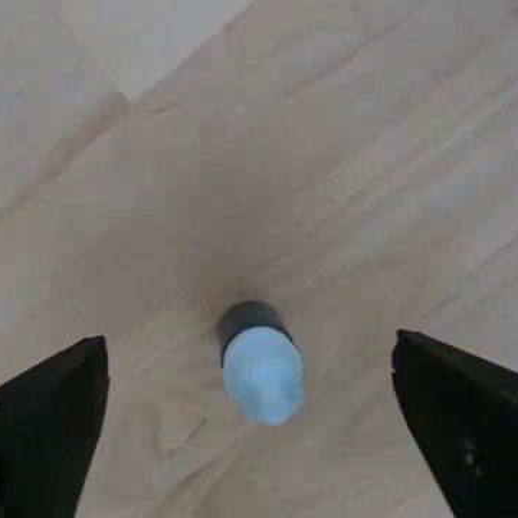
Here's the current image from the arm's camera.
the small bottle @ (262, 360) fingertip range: 0.2 inches
